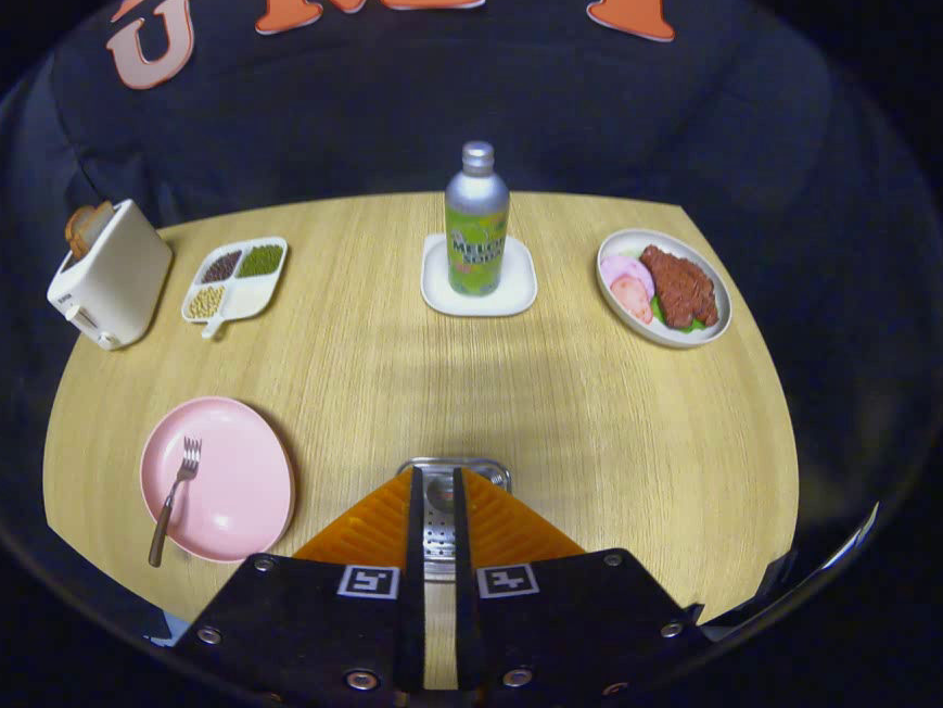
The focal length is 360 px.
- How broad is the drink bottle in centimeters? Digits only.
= 5.6
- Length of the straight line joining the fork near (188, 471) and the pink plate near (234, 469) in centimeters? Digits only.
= 6.7
